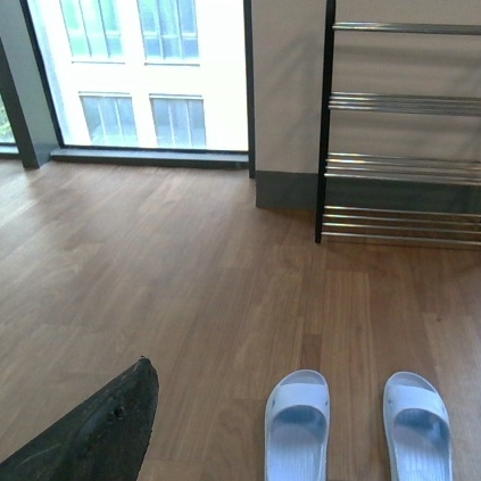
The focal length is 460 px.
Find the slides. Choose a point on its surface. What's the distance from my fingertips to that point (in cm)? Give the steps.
Where the fingertips would meet: at (335, 374), depth ~ 10.2 cm
Slides: at (299, 437), depth ~ 67.1 cm
Forward = object depth - fingertip depth = 67.1 - 10.2 = 56.9 cm
Right of the fingertips ~ -0.4 cm
Down from the fingertips ~ 21.2 cm
Total distance = sqrt(forward**2 + right**2 + down**2) = sqrt(56.9**2 + (-0.4)**2 + 21.2**2) = 60.7 cm
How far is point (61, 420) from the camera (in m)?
0.076
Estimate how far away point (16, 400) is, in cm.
75.4
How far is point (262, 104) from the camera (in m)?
1.230
